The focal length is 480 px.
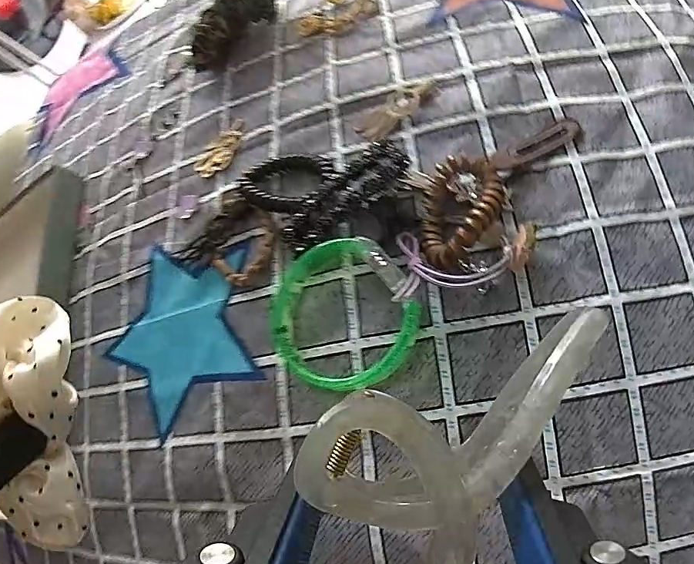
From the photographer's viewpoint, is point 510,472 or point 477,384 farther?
point 477,384

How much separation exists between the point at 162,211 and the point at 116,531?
22.6 cm

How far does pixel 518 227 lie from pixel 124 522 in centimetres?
30.4

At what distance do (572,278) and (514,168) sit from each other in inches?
2.58

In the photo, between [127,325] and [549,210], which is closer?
[549,210]

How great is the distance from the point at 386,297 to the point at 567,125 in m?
0.137

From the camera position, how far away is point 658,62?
0.728ft

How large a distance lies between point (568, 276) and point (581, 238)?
0.021 metres

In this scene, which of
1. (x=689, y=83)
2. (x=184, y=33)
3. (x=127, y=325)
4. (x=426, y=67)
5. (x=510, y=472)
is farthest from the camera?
(x=184, y=33)

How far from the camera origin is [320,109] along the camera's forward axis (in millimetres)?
298

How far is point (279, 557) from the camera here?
7.2 centimetres

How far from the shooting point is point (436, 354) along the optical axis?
22.0 centimetres

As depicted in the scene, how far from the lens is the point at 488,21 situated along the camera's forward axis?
0.275m

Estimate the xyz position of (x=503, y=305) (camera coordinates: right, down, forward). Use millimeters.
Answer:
(73, 10, 215)

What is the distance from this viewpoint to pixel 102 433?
291 millimetres

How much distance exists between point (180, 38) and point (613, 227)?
0.425 meters

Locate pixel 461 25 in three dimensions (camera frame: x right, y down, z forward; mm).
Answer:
(71, -176, 282)

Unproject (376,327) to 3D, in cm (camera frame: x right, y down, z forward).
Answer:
(1.5, 2.3, 23.6)

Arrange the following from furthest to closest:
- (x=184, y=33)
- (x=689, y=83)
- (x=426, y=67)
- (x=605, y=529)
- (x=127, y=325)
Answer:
(x=184, y=33)
(x=127, y=325)
(x=426, y=67)
(x=689, y=83)
(x=605, y=529)

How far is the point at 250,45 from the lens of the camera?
0.356 meters

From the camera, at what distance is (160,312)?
298mm

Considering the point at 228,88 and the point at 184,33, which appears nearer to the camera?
the point at 228,88

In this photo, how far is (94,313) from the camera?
0.327m
